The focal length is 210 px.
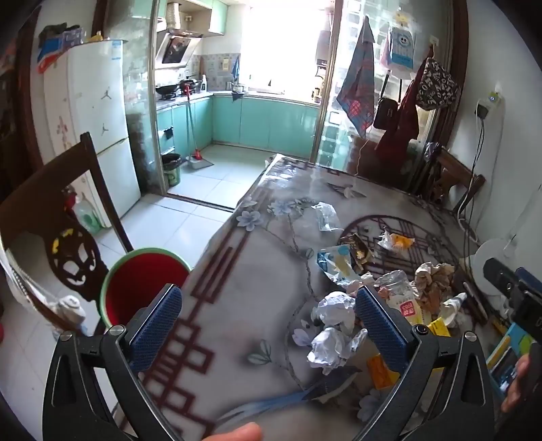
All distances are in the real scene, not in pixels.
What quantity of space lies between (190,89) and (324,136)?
6.392 ft

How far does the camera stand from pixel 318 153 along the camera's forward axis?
1.21 metres

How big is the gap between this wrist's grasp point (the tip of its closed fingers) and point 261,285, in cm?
21.4

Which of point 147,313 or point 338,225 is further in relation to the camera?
point 338,225

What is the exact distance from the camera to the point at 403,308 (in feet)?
0.81

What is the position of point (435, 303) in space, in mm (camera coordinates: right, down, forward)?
(267, 128, 231)

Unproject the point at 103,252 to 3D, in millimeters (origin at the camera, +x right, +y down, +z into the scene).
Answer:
(-1208, 221, 1175)

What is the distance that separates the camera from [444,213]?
0.60m

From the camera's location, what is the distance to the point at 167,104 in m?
1.63

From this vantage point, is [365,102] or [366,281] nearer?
[366,281]

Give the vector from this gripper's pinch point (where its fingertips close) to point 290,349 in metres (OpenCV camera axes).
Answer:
(0.033, 0.143, 0.121)

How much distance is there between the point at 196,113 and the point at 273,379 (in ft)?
8.59

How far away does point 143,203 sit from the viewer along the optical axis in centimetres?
163.2

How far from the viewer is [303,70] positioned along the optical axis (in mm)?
2283

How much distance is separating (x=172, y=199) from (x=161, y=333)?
6.029ft

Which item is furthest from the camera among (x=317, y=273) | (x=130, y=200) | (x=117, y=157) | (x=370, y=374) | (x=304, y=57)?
(x=304, y=57)

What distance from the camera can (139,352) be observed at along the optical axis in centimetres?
5.9

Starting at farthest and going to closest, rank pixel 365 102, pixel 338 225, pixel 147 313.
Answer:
pixel 365 102
pixel 338 225
pixel 147 313

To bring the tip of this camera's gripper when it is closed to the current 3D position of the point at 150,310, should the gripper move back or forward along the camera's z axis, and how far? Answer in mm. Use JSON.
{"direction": "back", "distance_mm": 52}

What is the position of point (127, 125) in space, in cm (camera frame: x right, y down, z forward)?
(-123.7, -86.1, 138.9)

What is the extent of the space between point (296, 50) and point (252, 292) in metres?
3.11

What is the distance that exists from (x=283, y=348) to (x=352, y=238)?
27.2 centimetres

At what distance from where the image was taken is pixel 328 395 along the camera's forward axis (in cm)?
19.8

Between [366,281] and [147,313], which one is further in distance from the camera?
[366,281]

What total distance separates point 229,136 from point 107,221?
77.54 inches

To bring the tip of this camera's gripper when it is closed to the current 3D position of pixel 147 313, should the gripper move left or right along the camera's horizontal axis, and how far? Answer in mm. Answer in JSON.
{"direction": "left", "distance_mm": 54}

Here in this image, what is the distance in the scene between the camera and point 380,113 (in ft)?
2.87
